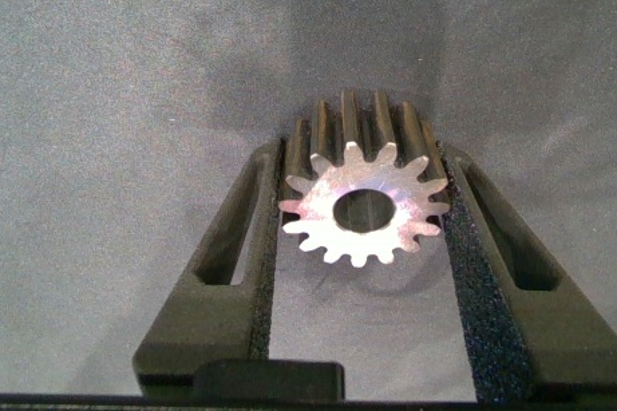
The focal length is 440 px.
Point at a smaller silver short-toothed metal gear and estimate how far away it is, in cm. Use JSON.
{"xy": [370, 198], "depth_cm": 11.6}
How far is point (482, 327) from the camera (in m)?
0.085
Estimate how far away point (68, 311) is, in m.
0.174
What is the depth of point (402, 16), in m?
0.101
